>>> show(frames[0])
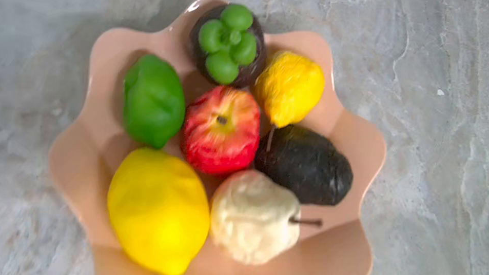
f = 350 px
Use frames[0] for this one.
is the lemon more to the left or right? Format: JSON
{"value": "left"}
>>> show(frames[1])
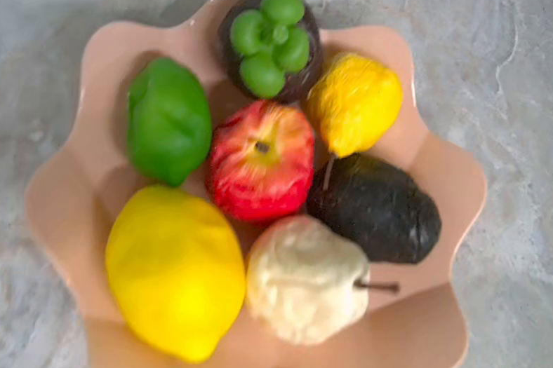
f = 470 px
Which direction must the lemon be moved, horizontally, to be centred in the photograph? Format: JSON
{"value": "right"}
